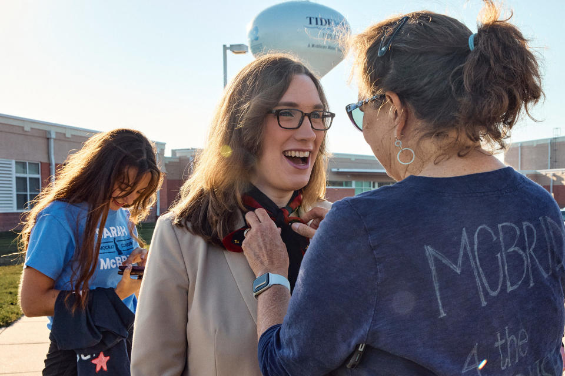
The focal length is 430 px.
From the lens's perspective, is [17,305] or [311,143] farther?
[17,305]

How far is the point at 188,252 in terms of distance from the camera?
192 cm

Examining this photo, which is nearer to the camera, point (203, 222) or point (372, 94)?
point (372, 94)

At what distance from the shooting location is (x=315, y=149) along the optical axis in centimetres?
234

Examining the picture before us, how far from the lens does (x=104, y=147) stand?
9.37 feet

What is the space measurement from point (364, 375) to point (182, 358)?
3.03 ft

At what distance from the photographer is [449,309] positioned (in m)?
1.13

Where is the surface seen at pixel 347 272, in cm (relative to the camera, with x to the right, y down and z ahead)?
(17, 23, 116)

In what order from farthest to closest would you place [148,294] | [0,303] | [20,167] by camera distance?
[20,167] → [0,303] → [148,294]

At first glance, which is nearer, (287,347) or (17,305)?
(287,347)

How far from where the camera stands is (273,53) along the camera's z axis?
234 cm

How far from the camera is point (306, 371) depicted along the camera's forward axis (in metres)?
1.24

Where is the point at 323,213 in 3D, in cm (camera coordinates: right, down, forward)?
(20, 13, 212)

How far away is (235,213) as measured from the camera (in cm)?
207

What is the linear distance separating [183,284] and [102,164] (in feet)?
4.36

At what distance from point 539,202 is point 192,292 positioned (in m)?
1.35

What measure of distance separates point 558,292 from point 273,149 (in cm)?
134

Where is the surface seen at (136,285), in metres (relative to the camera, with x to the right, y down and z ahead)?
(-0.94, 0.63, 2.79)

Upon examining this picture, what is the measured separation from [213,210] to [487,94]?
127 cm

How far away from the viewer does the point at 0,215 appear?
18406 millimetres

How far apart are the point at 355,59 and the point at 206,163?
102 cm

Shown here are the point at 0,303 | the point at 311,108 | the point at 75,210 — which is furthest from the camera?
the point at 0,303

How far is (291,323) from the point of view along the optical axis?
4.11ft
